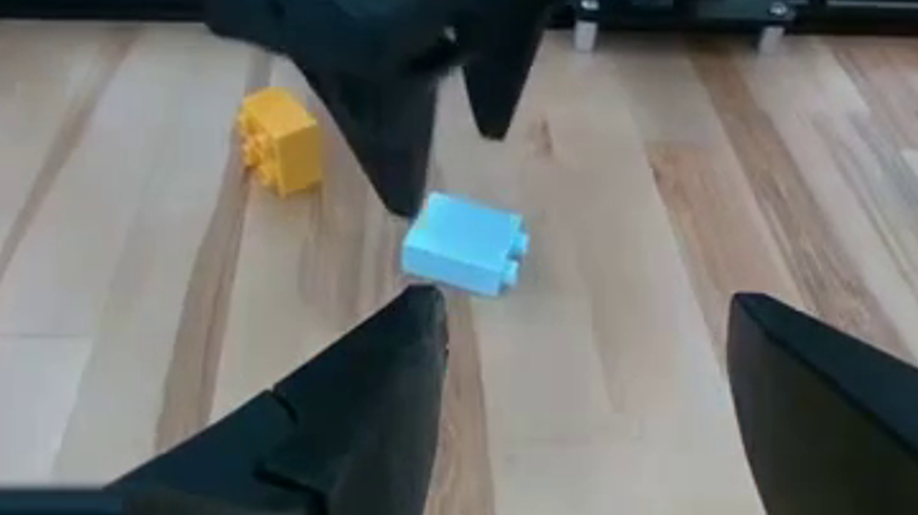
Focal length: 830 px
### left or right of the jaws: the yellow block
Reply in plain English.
Going by the photo, left.

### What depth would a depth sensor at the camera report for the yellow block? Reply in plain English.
Approximately 32.9 cm.

